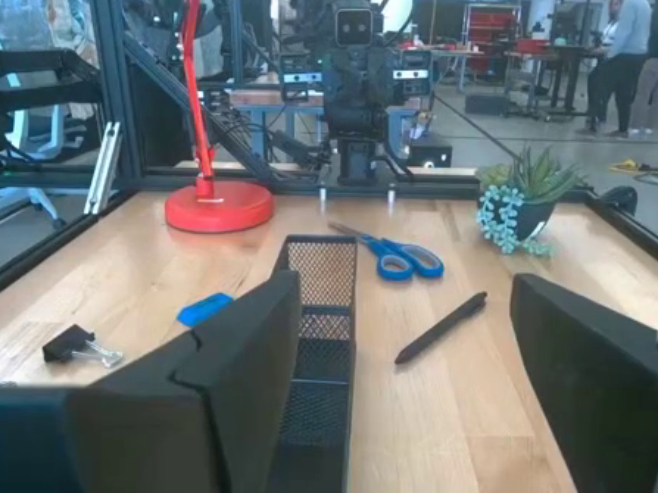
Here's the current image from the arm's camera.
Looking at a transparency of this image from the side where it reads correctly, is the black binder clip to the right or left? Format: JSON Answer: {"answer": "left"}
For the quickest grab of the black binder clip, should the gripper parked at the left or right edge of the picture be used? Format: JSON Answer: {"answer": "left"}
